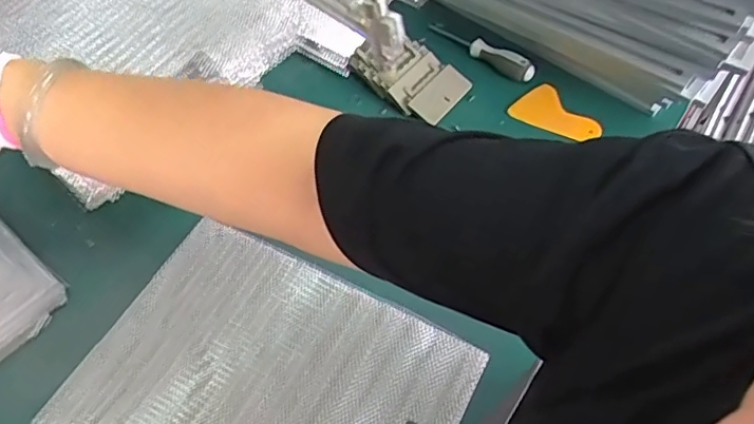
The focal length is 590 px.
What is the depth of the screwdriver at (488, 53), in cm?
77.3
